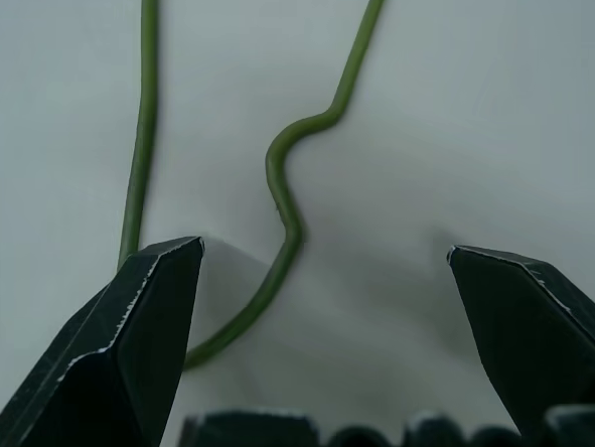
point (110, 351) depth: 0.056 metres
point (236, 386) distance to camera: 0.101 metres
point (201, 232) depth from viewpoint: 0.110 metres
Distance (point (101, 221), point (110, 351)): 0.061 metres
